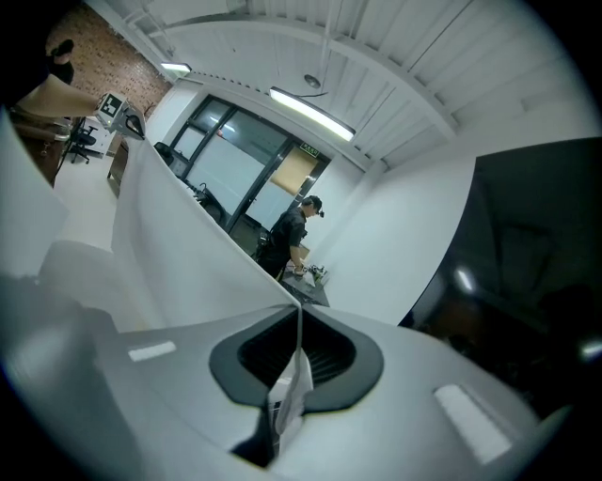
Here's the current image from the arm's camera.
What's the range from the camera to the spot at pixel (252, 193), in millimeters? That's 2600mm.
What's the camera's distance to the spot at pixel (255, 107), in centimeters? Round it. It's 220cm away.
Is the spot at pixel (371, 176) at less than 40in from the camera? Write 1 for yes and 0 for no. 0
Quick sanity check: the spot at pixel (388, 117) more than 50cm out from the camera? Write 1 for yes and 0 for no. 1
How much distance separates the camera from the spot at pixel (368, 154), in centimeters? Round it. About 213cm.
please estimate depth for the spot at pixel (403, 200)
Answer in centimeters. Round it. The spot at pixel (403, 200) sits about 117cm away.
